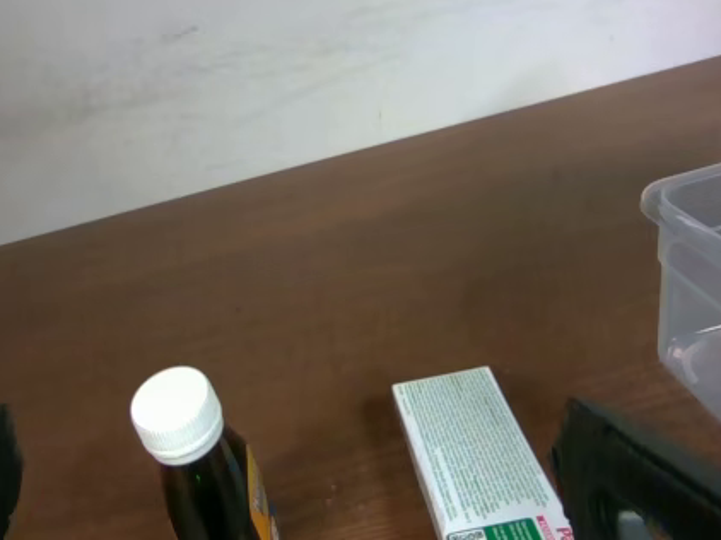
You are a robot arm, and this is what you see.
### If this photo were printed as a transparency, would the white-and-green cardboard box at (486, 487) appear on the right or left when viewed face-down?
left

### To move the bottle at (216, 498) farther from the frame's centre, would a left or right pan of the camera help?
right

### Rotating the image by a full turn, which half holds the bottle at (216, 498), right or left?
left

